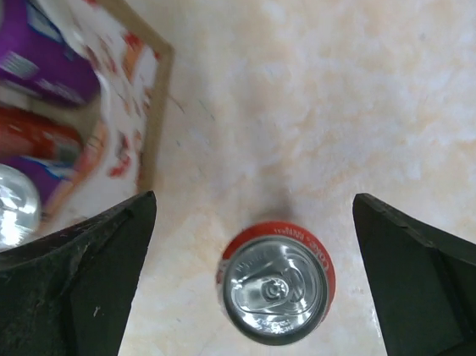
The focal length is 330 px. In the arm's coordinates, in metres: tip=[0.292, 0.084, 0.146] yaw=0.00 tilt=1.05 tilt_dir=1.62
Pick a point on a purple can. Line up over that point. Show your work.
Purple can: pixel (35, 62)
Going straight down, the gripper lands at: (270, 207)
Offset right in the picture ~ -0.154 m
Offset up in the picture ~ 0.093 m
Picture right, in the arm's axes = (cos(yaw), sin(yaw)) = (cos(0.00), sin(0.00)) = (1.000, 0.000)
Picture up, in the arm's axes = (-sin(yaw), cos(yaw)) = (0.000, 1.000)
Move = offset right * picture right + offset up * picture up = -0.154 * (1.000, 0.000) + 0.093 * (0.000, 1.000) = (-0.154, 0.093) m
New position = tip + move = (0.292, 0.084) + (-0.154, 0.093) = (0.138, 0.177) m
Distance to move = sqrt((-0.154)**2 + 0.093**2) = 0.180 m
Lined up to begin with (within 0.02 m)? 0.180 >= 0.02, so no
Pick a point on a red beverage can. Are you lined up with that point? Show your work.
Red beverage can: pixel (275, 275)
Going straight down, the gripper lands at: (270, 207)
Offset right in the picture ~ 0.008 m
Offset up in the picture ~ -0.036 m
Picture right, in the arm's axes = (cos(yaw), sin(yaw)) = (cos(0.00), sin(0.00)) = (1.000, 0.000)
Picture up, in the arm's axes = (-sin(yaw), cos(yaw)) = (0.000, 1.000)
Move = offset right * picture right + offset up * picture up = 0.008 * (1.000, 0.000) + (-0.036) * (0.000, 1.000) = (0.008, -0.036) m
New position = tip + move = (0.292, 0.084) + (0.008, -0.036) = (0.300, 0.048) m
Distance to move = sqrt(0.008**2 + (-0.036)**2) = 0.037 m
Lined up (within 0.02 m)? 0.037 >= 0.02, so no
